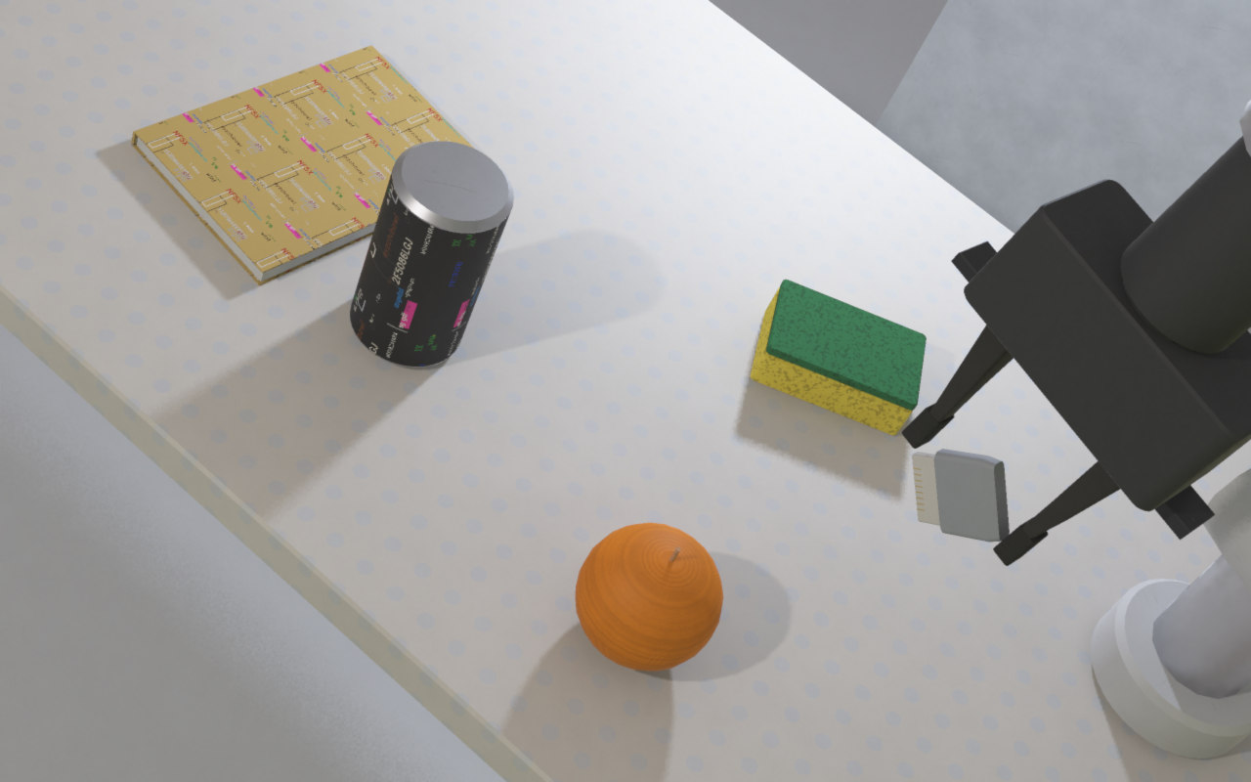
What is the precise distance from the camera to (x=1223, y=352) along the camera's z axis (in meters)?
0.600

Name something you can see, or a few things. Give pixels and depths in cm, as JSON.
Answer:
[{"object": "book", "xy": [294, 159], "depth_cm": 104.7}, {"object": "can", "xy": [430, 252], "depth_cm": 91.6}]

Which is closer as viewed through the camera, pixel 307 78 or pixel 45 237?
pixel 45 237

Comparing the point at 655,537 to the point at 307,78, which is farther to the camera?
the point at 307,78

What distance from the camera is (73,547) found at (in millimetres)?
1750

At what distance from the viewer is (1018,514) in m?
1.073

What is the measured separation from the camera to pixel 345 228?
40.40 inches

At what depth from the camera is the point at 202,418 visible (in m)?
0.926

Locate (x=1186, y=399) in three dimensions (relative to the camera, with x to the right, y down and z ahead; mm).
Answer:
(187, 3, 582)

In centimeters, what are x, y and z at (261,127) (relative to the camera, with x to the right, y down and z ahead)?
(-22.0, -15.9, 105.5)

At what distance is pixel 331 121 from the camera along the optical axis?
3.535 feet

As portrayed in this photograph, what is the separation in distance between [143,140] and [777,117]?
45.1cm

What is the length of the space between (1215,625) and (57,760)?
109.4 cm

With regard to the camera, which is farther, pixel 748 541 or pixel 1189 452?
pixel 748 541

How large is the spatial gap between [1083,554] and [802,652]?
8.66 inches

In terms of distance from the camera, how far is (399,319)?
0.957 metres

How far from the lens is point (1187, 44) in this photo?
6.589 ft

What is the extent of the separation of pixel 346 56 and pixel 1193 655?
2.067 feet
